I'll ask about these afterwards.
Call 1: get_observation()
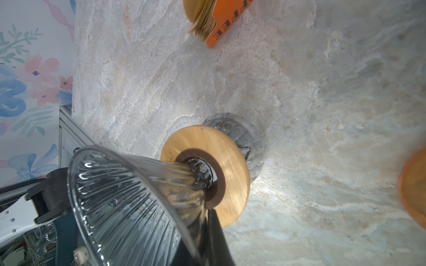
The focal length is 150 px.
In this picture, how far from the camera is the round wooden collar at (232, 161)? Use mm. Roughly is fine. About 129 mm
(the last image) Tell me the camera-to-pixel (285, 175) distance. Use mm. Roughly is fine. About 213 mm
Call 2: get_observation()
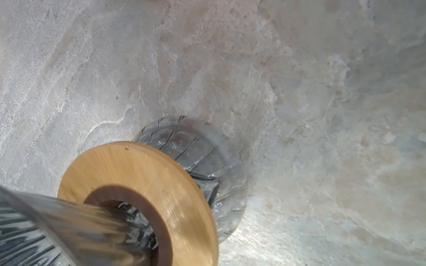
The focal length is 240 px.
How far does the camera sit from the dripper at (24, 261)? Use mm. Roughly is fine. About 98 mm
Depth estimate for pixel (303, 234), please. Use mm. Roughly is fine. About 211 mm
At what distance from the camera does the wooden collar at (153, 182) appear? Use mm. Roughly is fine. About 112 mm
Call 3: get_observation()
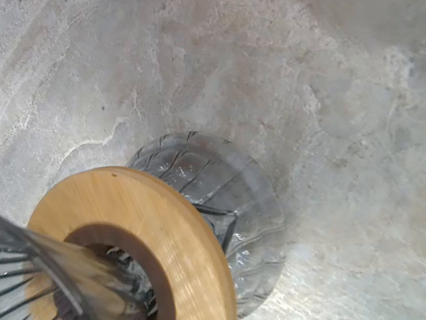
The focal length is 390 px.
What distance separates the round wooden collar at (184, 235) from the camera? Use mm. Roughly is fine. About 140 mm
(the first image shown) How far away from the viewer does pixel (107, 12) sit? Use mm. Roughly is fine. About 328 mm
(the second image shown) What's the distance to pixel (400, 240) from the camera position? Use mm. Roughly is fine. About 199 mm
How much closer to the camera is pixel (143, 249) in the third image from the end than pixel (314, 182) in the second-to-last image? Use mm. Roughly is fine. 81 mm
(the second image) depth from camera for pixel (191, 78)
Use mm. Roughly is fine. About 216 mm
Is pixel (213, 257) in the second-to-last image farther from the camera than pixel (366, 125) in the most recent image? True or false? False
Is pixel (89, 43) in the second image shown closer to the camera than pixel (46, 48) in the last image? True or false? True
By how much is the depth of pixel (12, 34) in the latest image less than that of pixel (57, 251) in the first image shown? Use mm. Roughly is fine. 246 mm
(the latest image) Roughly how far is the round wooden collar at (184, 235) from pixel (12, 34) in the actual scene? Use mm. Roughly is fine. About 247 mm
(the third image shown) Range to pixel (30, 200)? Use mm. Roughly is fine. About 305 mm
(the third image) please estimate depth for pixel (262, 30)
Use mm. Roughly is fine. About 232 mm
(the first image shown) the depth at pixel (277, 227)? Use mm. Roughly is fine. About 231 mm
